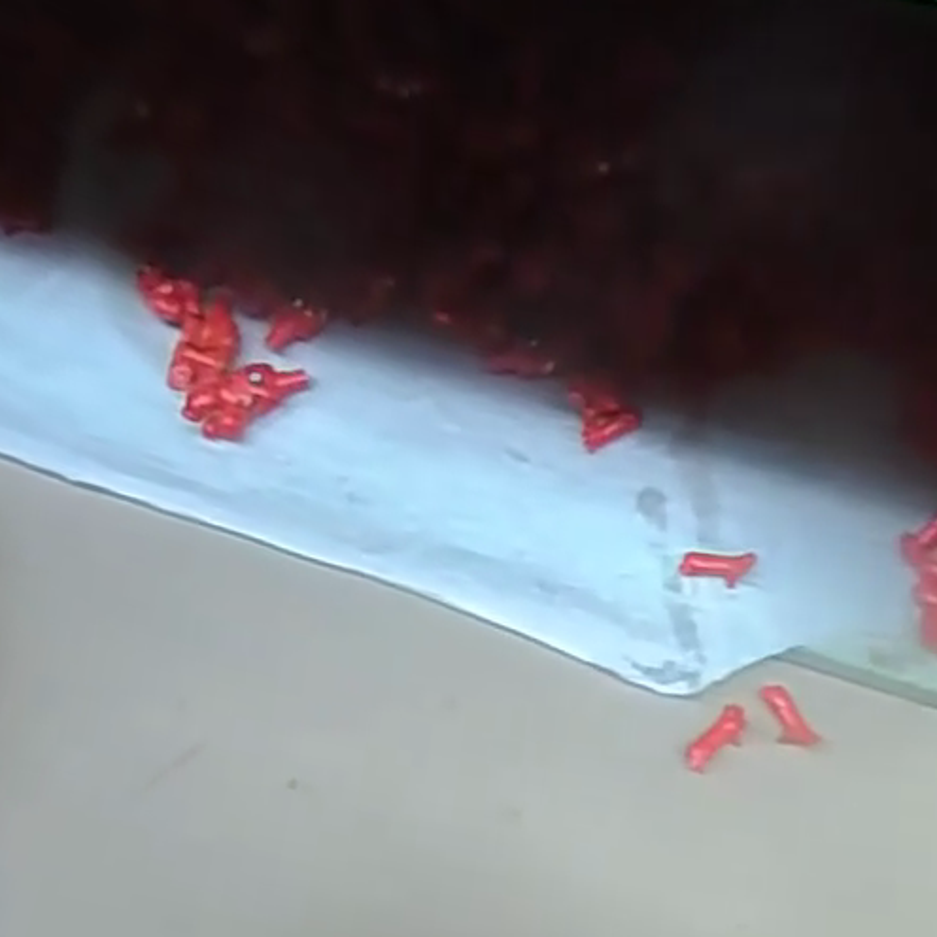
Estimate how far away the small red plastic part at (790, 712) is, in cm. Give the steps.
Edge pixels: (764, 685), (805, 747)
Actual size ≈ 2.3 cm
Size in pixels = √((805 - 764)² + (747 - 685)²) = 74 px
Focal length ≈ 1200 px
Depth = focal length × actual size / size in pixels = 1200 × 2.3 / 74 = 37.3 cm
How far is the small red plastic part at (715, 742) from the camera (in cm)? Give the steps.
Edge pixels: (744, 709), (687, 767)
Actual size ≈ 2.5 cm
Size in pixels = √((744 - 687)² + (767 - 709)²) = 81 px
Depth = focal length × actual size / size in pixels = 1200 × 2.5 / 81 = 37.0 cm
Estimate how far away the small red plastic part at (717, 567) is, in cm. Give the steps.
Edge pixels: (677, 567), (753, 569)
Actual size ≈ 2.4 cm
Size in pixels = √((753 - 677)² + (569 - 567)²) = 76 px
Depth = focal length × actual size / size in pixels = 1200 × 2.4 / 76 = 37.9 cm
